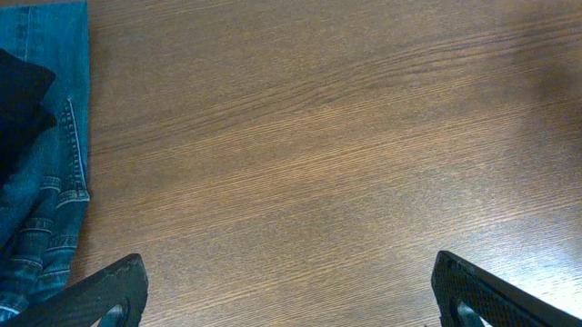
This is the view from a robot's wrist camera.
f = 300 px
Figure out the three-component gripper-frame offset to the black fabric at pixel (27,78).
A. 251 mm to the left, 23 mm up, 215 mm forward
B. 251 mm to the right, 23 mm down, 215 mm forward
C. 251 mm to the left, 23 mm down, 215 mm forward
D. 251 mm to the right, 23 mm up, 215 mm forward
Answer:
A.
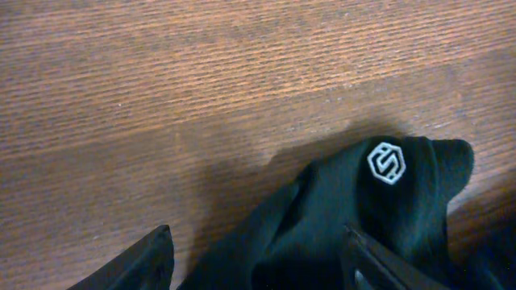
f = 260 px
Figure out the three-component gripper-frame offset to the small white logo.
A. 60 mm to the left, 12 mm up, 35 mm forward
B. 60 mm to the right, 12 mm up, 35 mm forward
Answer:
B.
